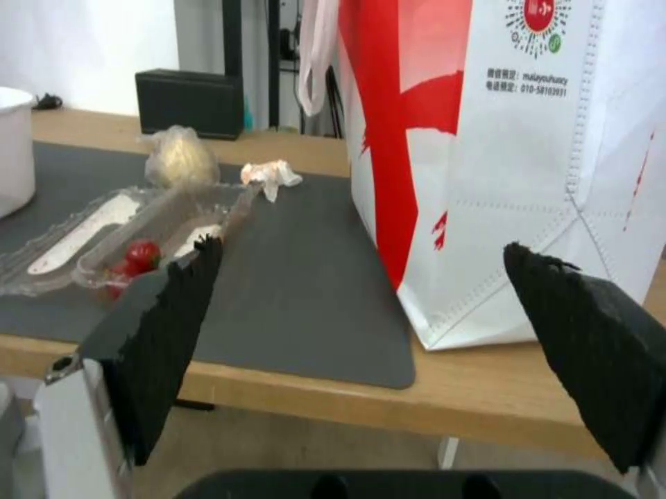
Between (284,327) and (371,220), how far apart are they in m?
0.111

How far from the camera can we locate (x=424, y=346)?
27.8 cm

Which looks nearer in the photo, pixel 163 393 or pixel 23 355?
pixel 163 393

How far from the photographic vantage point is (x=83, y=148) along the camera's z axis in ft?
1.990

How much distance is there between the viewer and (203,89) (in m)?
0.721

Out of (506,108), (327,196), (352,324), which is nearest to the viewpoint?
(506,108)

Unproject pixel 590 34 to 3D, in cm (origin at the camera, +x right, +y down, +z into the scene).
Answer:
(17.2, -10.9, 22.4)

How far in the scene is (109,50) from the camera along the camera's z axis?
832 mm

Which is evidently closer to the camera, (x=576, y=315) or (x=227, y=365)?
(x=576, y=315)

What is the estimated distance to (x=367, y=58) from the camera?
0.907 feet

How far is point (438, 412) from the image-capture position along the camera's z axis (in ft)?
0.799

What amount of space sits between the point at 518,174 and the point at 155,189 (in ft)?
1.420

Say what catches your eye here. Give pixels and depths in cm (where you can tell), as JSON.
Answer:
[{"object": "open clear clamshell box", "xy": [131, 229]}, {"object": "small clear bag", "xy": [178, 156]}, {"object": "red-and-white takeout bag", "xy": [499, 159], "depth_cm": 24.0}, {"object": "crumpled white tissue", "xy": [272, 175], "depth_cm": 52.1}]

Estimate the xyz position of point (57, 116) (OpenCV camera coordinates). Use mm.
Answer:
(-631, -228, 755)

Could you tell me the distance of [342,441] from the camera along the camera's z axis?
1135 mm

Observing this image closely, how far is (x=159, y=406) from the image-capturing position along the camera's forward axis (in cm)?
8.8

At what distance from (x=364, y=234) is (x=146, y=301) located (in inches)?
14.43

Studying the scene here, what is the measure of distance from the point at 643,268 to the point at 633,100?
10.5cm
